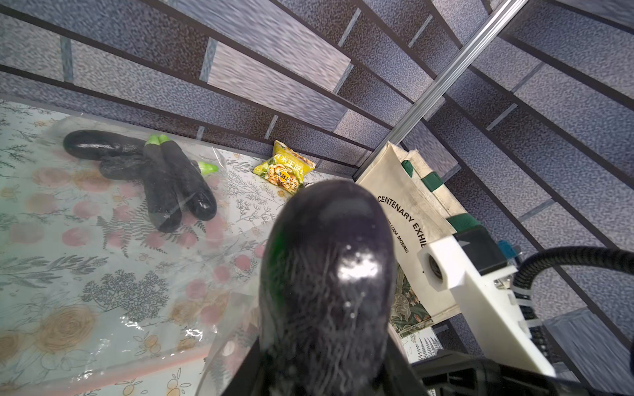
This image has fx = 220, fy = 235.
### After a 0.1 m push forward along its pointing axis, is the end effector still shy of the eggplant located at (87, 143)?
Yep

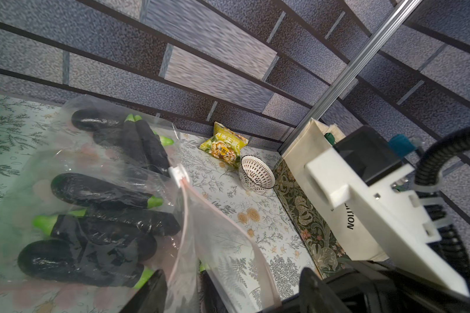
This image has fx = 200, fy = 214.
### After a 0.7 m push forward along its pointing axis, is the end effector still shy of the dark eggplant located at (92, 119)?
Nope

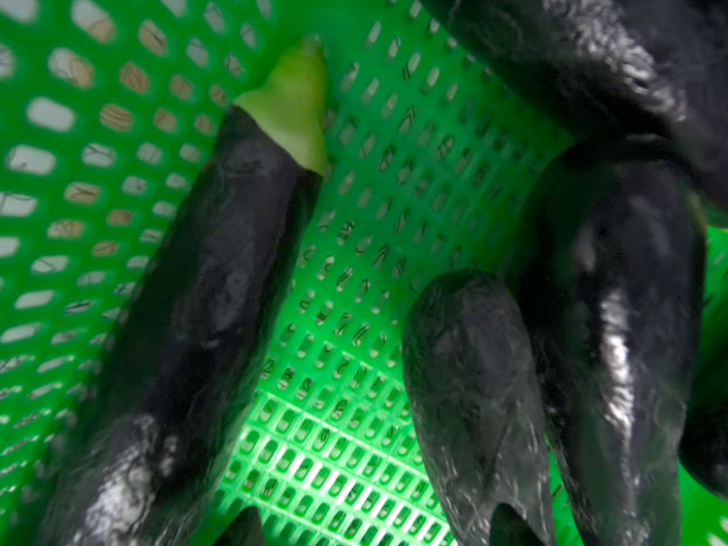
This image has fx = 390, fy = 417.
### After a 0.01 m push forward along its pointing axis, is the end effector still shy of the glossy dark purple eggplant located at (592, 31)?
Yep

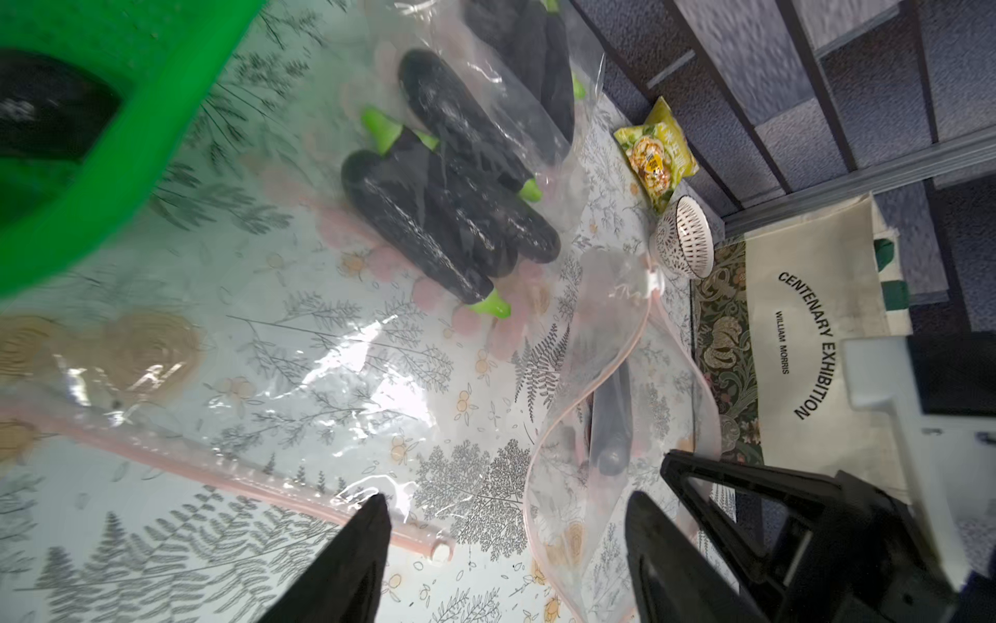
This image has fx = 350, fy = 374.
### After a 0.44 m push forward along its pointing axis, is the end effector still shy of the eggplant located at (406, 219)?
Nope

